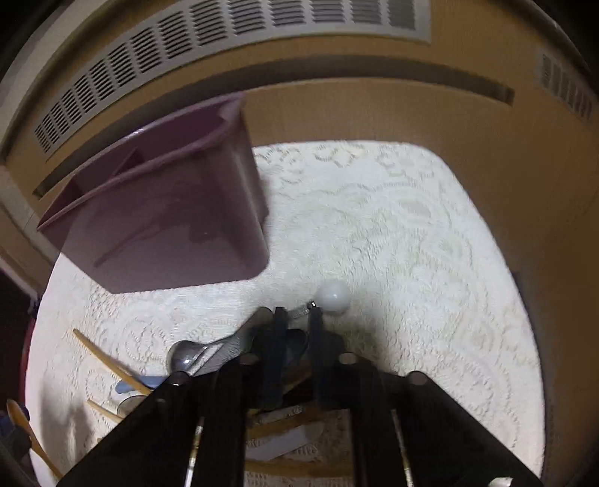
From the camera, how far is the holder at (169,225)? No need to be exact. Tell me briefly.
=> The holder at (169,225) has a depth from the camera of 11cm.
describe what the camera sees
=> A purple plastic container sits on a white lace-patterned surface near a pile of mixed utensils, with a black gripper in the foreground and brown paneling with vent grilles behind.
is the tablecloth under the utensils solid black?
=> No, it's white with a lace pattern.
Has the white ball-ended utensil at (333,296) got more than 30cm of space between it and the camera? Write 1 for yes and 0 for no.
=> 0
